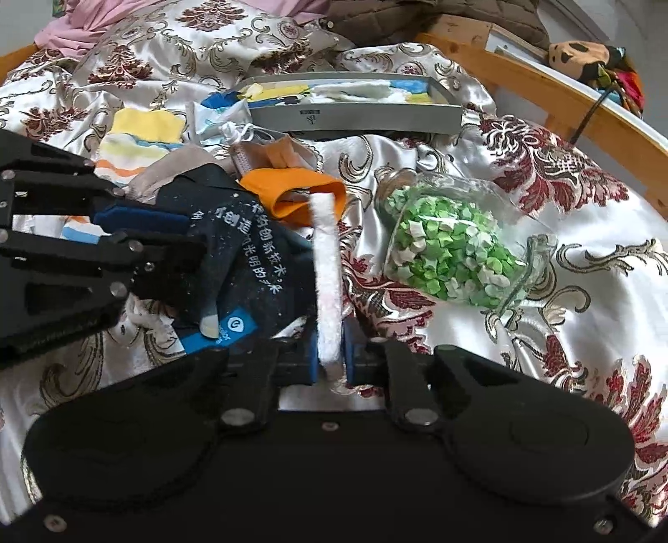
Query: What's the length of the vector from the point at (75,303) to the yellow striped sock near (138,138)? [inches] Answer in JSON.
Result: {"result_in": 10.5}
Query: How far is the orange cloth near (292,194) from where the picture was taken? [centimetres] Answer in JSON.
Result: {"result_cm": 22.2}
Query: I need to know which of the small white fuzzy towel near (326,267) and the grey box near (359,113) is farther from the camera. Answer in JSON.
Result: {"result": "grey box"}
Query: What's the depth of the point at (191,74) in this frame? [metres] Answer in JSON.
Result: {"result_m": 0.519}
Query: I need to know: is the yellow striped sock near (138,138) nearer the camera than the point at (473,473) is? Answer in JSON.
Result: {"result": false}
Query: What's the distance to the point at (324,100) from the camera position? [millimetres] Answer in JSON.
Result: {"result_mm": 359}
